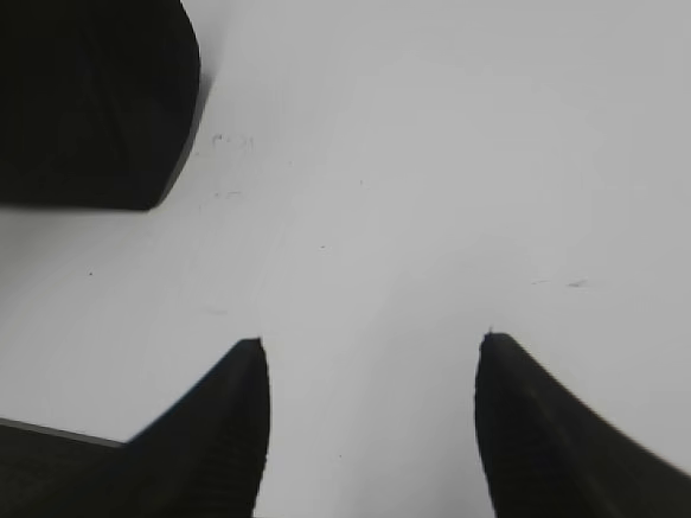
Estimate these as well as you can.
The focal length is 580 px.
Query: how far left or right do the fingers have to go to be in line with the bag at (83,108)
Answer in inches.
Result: 5.9 inches left or so.
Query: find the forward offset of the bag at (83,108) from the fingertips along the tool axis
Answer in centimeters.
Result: Close to 22.1 centimeters.
